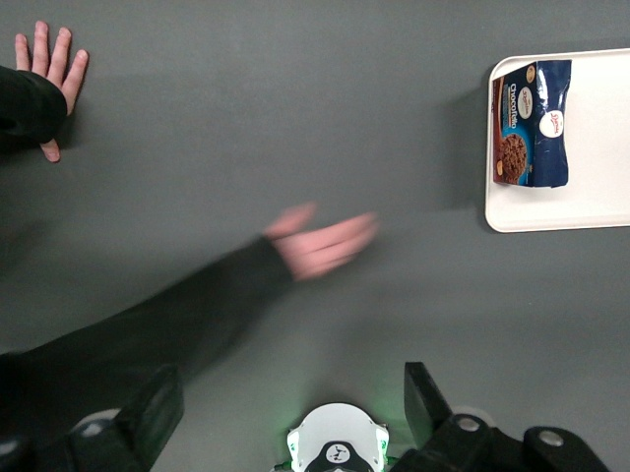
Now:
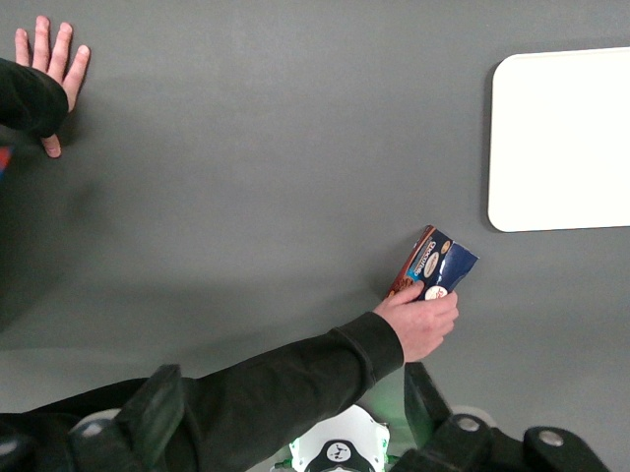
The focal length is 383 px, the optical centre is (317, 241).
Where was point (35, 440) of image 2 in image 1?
on the gripper
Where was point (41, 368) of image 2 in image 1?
hidden
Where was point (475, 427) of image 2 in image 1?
on the gripper
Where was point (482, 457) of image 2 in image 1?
on the gripper
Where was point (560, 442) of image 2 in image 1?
on the gripper
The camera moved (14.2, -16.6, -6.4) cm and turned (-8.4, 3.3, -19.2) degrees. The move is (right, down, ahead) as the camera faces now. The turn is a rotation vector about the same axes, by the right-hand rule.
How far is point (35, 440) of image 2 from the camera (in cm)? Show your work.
In image 1: it moves with the camera, so can't triangulate
Depth ≈ 23.4 cm
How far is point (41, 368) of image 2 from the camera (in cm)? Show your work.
In image 1: hidden, so can't triangulate
Depth ≈ 63.9 cm
